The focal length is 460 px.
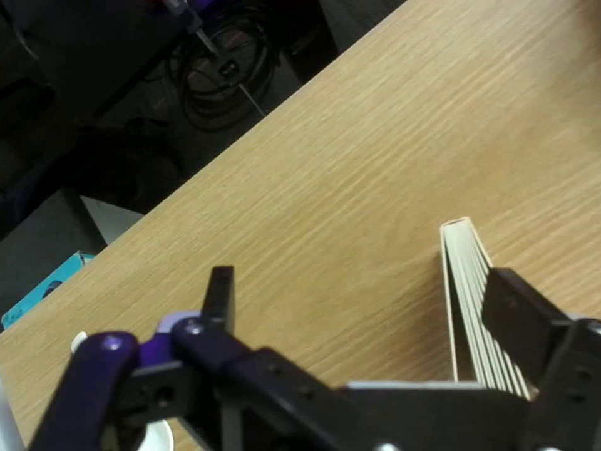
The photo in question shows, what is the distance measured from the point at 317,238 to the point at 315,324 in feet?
0.20

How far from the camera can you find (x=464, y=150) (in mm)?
320

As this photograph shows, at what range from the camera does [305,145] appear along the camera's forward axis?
0.35m

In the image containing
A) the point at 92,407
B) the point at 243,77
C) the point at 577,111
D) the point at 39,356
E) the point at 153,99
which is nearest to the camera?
the point at 92,407

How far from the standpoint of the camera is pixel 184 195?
37.5 cm

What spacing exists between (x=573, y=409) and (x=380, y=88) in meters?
0.29

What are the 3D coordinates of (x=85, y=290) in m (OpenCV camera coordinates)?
(-0.185, 0.056, 0.386)

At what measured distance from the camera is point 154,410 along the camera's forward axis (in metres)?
0.11

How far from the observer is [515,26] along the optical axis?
1.063ft

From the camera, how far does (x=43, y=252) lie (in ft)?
2.27

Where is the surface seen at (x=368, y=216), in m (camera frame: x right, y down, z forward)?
(0.048, -0.006, 0.330)

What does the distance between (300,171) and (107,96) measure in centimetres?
27.0

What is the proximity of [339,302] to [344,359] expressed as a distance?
0.128ft

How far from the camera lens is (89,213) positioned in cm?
73.5

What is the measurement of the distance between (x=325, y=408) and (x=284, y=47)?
71.3 centimetres

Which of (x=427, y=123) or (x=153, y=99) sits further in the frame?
(x=153, y=99)

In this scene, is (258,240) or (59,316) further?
(59,316)

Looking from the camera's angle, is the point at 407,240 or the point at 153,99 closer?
the point at 407,240

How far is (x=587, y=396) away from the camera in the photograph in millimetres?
87

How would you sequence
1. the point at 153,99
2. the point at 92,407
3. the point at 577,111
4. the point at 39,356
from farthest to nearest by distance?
the point at 153,99
the point at 39,356
the point at 577,111
the point at 92,407

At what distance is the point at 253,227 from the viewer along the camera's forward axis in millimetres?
353

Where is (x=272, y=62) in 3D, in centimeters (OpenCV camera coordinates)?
(-3.9, -22.3, 62.9)

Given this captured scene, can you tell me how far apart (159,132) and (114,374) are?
130.2 cm
